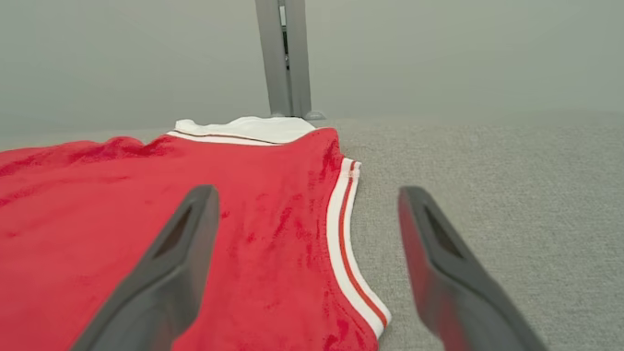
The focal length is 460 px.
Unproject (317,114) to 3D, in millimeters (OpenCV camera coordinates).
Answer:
(10, -101, 755)

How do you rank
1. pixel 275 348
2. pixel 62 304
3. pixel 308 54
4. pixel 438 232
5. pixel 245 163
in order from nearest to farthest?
pixel 438 232, pixel 275 348, pixel 62 304, pixel 245 163, pixel 308 54

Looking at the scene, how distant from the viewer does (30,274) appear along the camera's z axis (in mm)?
265

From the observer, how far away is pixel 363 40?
685 millimetres

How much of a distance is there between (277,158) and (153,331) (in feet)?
0.94

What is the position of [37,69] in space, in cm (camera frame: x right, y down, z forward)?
(-45.7, -17.6, 72.6)

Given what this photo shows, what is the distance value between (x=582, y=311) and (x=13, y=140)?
520 mm

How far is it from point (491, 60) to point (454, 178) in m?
0.42

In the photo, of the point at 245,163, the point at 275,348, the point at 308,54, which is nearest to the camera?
the point at 275,348

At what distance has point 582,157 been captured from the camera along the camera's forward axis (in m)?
0.36

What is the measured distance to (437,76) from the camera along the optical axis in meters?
0.71

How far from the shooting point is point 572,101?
720 millimetres

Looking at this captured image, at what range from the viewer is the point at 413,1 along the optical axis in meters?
0.65

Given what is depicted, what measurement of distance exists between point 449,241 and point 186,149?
0.33 m

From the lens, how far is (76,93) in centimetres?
74.5

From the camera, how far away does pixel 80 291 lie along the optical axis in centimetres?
25.0

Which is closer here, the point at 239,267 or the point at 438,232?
the point at 438,232

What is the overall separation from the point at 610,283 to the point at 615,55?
1.851 feet

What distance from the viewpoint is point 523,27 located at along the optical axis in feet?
2.17

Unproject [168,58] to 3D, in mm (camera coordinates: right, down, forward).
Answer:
(-229, -187, 709)

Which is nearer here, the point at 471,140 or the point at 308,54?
the point at 471,140

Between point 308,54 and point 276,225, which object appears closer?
point 276,225

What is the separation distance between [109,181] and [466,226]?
0.27 meters
